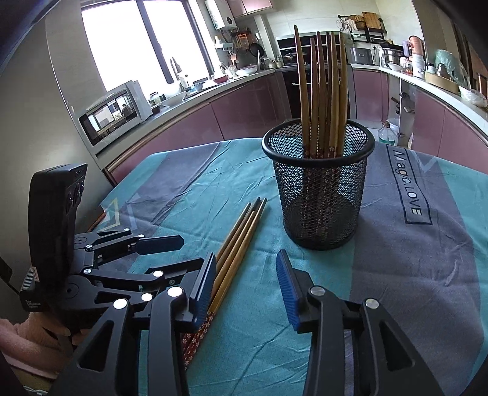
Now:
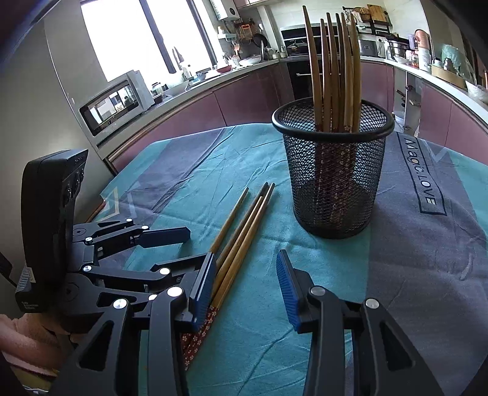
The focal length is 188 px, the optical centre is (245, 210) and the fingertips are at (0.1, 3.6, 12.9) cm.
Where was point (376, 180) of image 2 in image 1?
[359, 196]
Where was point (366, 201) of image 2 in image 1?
[349, 216]
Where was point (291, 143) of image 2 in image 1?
[279, 166]
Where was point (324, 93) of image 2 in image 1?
[311, 113]
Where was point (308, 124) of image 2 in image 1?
[297, 144]
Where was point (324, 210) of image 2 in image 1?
[309, 224]
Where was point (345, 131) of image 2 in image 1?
[329, 152]
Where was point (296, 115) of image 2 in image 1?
[285, 137]
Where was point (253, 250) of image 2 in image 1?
[246, 261]
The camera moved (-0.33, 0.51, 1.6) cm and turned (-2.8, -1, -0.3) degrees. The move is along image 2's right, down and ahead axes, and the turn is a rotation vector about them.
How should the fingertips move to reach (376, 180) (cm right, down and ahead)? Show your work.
Same point in image 1: (359, 196)
Lens distortion: too large to triangulate
Depth ≈ 11.2 cm
Right of the camera ≈ 9.6 cm
Down from the camera ≈ -2.2 cm
From the fingertips = (right, down, depth) - fingertips = (9.6, -2.2, 11.2) - (0.1, 3.6, 12.9) = (9.5, -5.8, -1.7) cm
If I closed now, would that point be between the fingertips? no
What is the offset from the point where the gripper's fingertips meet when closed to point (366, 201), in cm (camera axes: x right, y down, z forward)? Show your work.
Same point in image 1: (349, 216)
Lens distortion: too large to triangulate
Depth ≈ 12.2 cm
Right of the camera ≈ 9.2 cm
Down from the camera ≈ -0.7 cm
From the fingertips = (right, down, depth) - fingertips = (9.2, -0.7, 12.2) - (0.1, 3.6, 12.9) = (9.1, -4.3, -0.7) cm
If I closed now, would that point be between the fingertips? no
